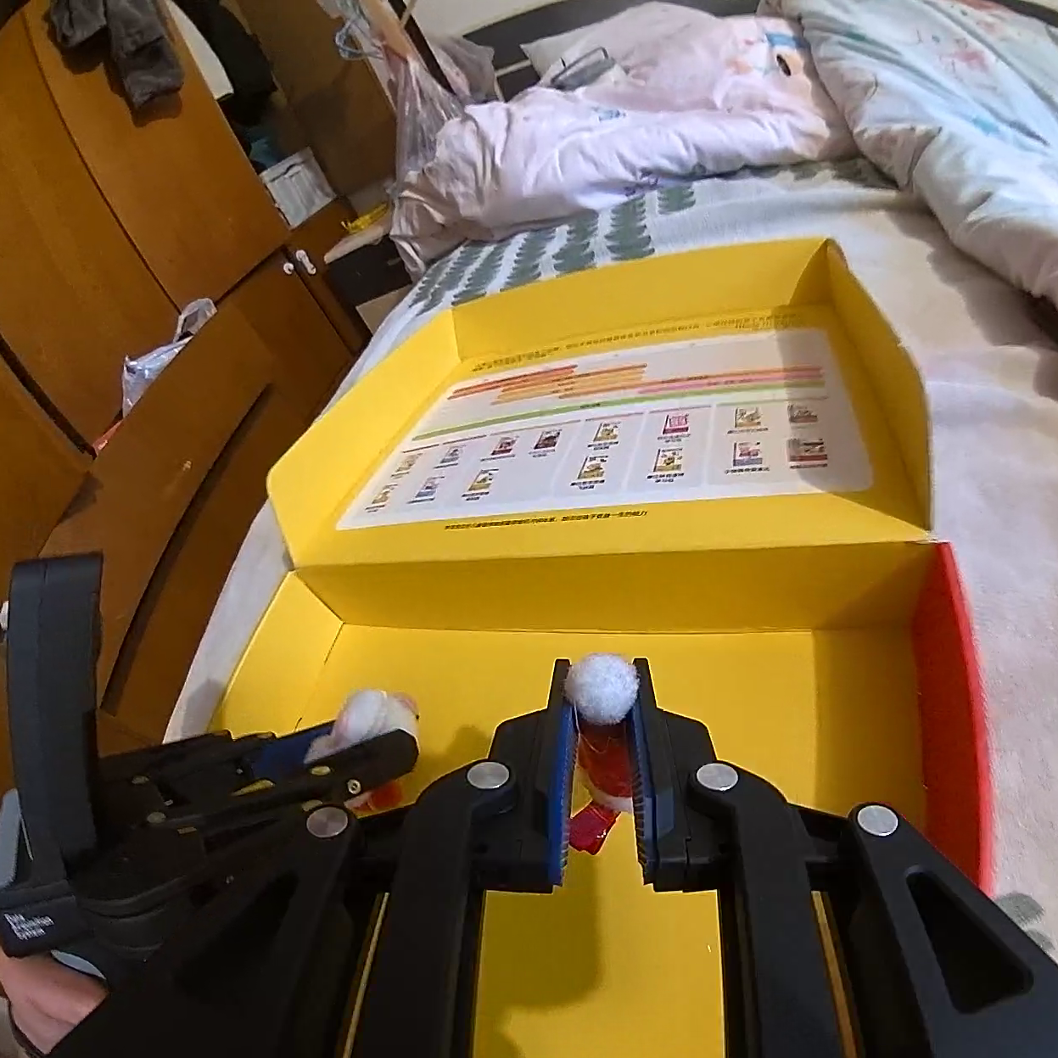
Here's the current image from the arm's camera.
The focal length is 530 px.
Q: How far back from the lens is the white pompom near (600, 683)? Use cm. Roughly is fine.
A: 10 centimetres.
